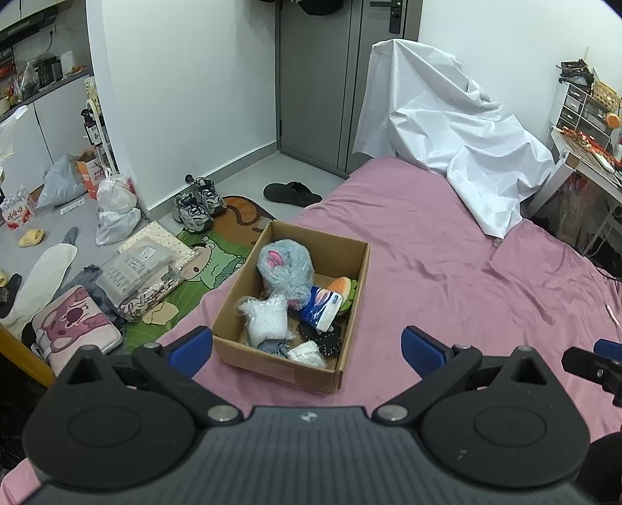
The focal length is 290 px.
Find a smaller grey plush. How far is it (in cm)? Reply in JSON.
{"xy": [283, 262], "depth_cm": 40.5}
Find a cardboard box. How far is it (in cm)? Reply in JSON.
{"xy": [335, 256], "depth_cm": 43.1}
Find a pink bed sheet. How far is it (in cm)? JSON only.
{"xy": [439, 276], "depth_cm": 46.0}
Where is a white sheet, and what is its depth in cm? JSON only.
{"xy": [424, 114], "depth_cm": 71.4}
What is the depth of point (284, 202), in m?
1.33
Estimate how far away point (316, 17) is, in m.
1.02
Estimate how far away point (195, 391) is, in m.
0.07
